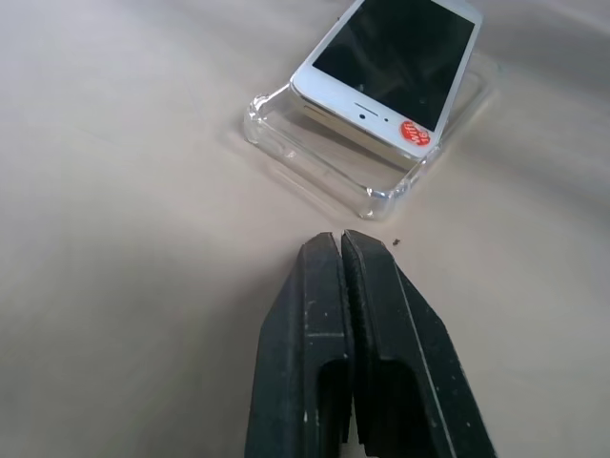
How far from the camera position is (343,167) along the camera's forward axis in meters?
0.126

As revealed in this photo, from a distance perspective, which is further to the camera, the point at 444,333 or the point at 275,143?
the point at 275,143

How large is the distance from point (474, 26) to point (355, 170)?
0.098 metres

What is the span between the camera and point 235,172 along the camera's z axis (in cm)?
11.9

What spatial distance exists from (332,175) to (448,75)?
0.217 feet

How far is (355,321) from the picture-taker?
66 millimetres

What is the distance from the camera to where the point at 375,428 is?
0.062 metres

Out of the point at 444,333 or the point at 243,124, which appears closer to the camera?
the point at 444,333

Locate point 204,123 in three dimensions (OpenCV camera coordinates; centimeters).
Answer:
(-3.4, -3.6, 12.6)

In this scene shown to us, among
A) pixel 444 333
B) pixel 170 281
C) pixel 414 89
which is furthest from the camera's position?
pixel 414 89

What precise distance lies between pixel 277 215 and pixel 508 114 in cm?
11.3

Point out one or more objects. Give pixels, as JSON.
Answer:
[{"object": "clear case", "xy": [287, 133]}]

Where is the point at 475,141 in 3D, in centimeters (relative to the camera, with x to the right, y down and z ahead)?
(6.7, -3.5, 14.8)

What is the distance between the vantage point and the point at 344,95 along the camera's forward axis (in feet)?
0.416

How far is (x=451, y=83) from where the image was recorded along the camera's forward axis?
0.470ft

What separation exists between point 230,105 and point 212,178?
27 mm

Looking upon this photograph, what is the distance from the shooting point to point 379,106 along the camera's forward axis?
128 millimetres

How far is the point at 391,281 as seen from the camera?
72 mm
